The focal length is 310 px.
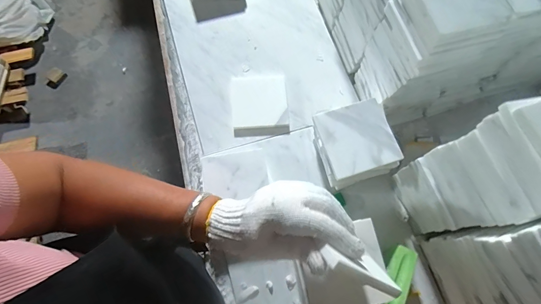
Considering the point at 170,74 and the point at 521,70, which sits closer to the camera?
the point at 521,70

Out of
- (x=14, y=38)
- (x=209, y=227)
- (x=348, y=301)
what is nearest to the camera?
(x=209, y=227)

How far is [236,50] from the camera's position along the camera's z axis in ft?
2.009

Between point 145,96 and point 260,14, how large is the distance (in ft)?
3.412

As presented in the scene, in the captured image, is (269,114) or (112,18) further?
(112,18)

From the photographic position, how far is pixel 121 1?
1575 millimetres

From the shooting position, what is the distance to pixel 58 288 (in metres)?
0.199

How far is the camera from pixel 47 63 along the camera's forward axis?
58.80 inches

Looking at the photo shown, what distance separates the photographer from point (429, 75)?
1.424 ft

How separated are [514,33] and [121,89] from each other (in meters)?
1.513

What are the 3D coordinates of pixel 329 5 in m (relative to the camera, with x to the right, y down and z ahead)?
(0.117, -0.290, 0.605)

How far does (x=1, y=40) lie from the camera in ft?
4.448

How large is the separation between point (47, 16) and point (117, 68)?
42.2 cm

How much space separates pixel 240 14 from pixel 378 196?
0.460 meters

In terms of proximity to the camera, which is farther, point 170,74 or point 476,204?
point 170,74

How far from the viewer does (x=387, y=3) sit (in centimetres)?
42.1

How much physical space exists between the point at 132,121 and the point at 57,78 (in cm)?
39.1

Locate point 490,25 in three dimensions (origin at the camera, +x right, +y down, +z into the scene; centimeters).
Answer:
(25.9, -14.9, 35.8)

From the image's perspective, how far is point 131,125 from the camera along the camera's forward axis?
1.536m

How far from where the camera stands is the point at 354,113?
443 mm

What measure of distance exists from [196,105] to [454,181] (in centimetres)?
43.8

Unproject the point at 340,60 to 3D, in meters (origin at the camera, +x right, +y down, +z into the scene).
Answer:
(0.140, -0.182, 0.610)

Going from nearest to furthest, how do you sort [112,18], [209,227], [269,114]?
[209,227], [269,114], [112,18]
